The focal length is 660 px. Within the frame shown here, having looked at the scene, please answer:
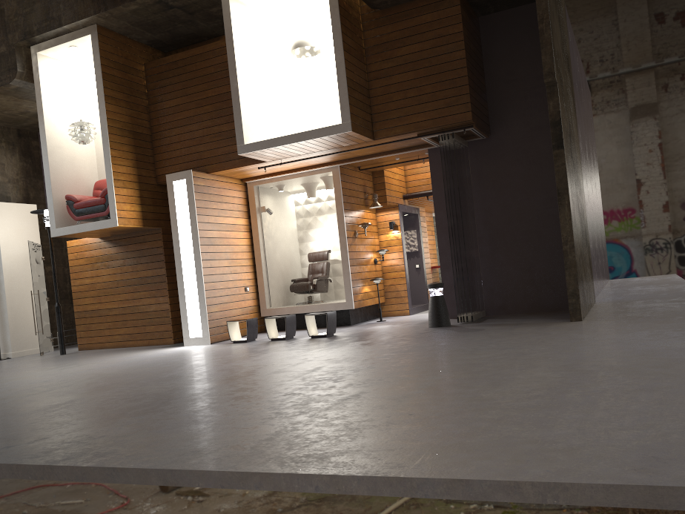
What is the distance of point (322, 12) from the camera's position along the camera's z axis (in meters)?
11.8

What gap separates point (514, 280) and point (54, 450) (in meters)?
8.53

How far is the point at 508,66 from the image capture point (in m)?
11.2

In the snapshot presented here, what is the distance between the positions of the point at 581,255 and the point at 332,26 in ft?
16.5

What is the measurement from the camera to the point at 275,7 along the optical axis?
37.3ft

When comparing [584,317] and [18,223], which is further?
[18,223]

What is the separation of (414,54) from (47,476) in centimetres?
844

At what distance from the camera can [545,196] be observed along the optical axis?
36.0ft

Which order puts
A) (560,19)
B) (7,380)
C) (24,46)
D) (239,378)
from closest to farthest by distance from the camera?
1. (239,378)
2. (7,380)
3. (560,19)
4. (24,46)

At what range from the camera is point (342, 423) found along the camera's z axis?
4106mm

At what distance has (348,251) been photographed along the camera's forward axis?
12272mm

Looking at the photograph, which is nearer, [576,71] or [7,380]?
[7,380]

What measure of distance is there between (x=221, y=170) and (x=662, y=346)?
8165 millimetres

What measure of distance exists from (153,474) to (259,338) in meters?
8.18

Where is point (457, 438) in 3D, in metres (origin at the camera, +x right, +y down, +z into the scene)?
(0.61, 0.96, 3.46)

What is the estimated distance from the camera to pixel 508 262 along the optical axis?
1121 cm

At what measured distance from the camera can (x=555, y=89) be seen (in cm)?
897

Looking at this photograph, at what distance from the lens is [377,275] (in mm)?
13545

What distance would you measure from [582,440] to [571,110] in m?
8.74

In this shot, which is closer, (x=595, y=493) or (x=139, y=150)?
(x=595, y=493)

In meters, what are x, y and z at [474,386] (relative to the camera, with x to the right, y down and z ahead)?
(0.98, 0.97, 4.89)

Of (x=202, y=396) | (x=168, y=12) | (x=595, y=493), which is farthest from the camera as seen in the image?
(x=168, y=12)

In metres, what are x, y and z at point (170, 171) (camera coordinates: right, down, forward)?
(-3.23, -1.59, 12.31)
